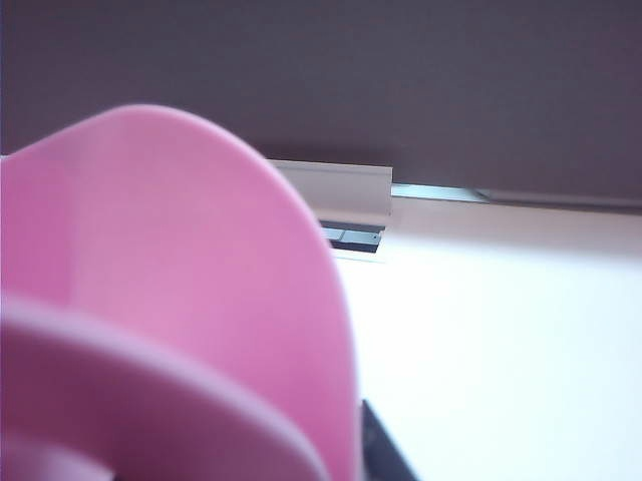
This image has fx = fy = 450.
Depth order question: does point (459,448) come after point (500,355) going away from the camera?
A: No
B: Yes
A
Please report the distance between the lens and point (586,72).
A: 647mm
B: 310mm
C: 448mm
C
How far away does point (416,411) sit from the point where this was shot?
A: 281mm
B: 194mm
A
Give me the range from the camera to point (475,380).
A: 130mm
B: 85mm
C: 301mm
D: 198mm
C
point (462,54) or point (579,398) nearer to camera
A: point (579,398)
B: point (462,54)
A
